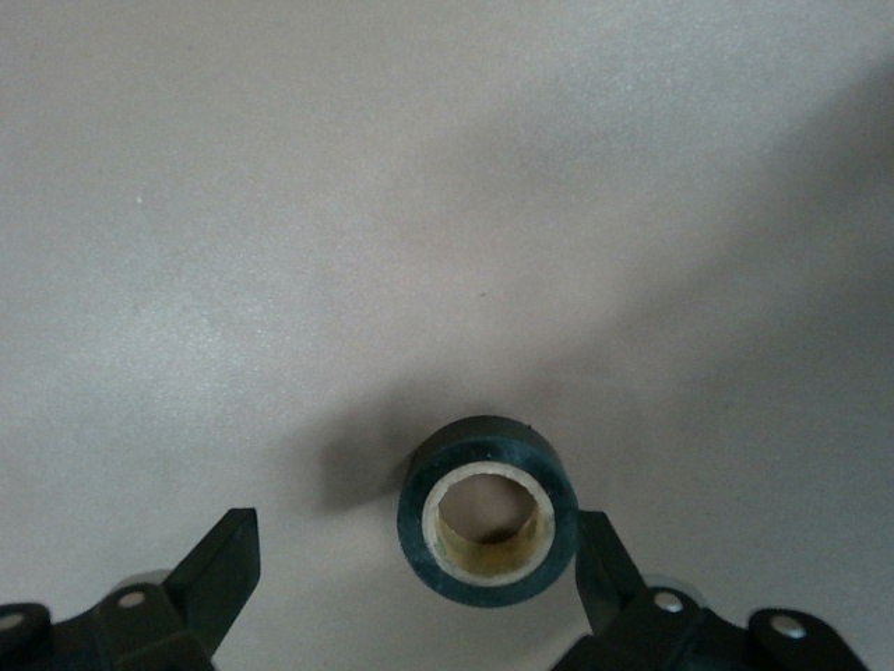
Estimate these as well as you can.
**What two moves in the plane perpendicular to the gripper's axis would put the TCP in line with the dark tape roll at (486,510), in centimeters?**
Right 2.1 cm, up 1.0 cm.

